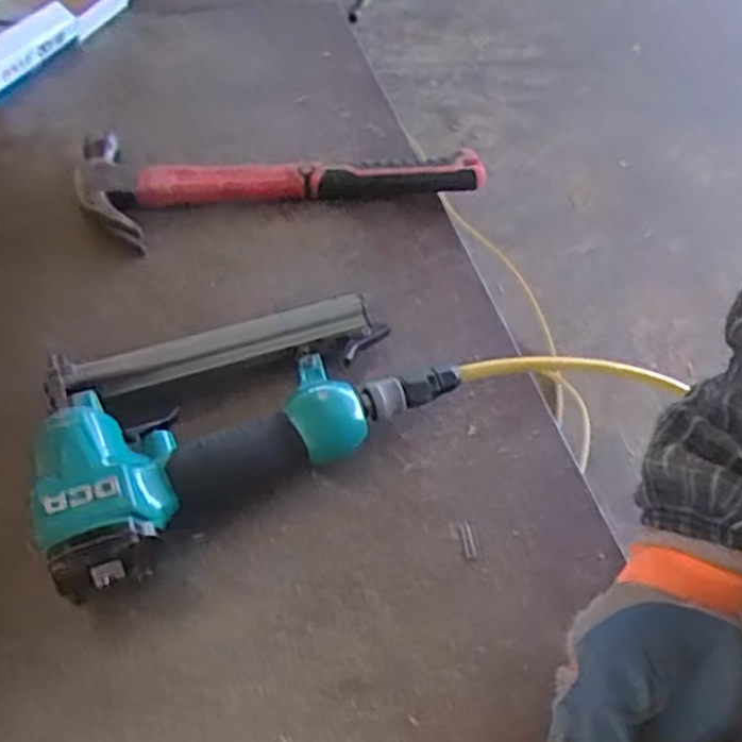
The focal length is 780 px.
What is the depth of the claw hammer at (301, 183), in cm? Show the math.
Opposite edges: (75, 167), (484, 185)
Real span parallel to the image plane: about 34.4 cm
Span in pixels = sqrt((484 - 75)^2 + (185 - 167)^2) = 409 px
Distance from the camera = focal length * real span / span in pixels = 780 * 34.4 / 409 = 65.6 cm
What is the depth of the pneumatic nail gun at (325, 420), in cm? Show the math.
Opposite edges: (69, 600), (453, 371)
Real span parallel to the image plane: about 28.8 cm
Span in pixels = sqrt((453 - 69)^2 + (600 - 371)^2) = 447 px
Distance from the camera = focal length * real span / span in pixels = 780 * 28.8 / 447 = 50.3 cm
